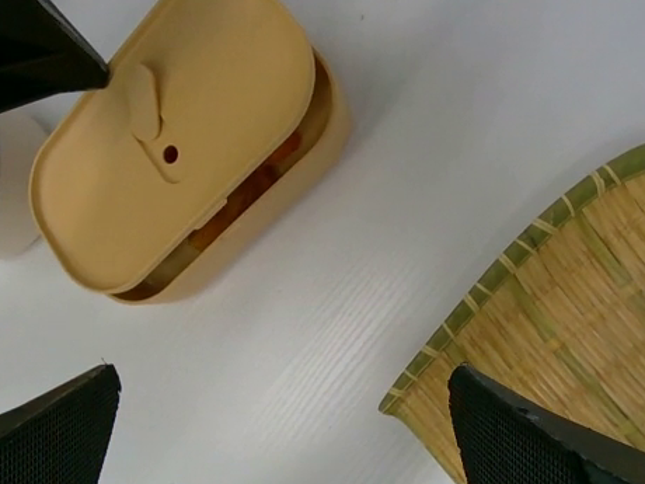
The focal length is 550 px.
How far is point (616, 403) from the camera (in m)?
0.277
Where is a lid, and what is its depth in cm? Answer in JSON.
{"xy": [212, 80], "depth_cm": 28.0}
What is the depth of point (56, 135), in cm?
31.3
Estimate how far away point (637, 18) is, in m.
0.282
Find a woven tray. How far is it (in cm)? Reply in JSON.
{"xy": [605, 316], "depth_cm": 28.0}
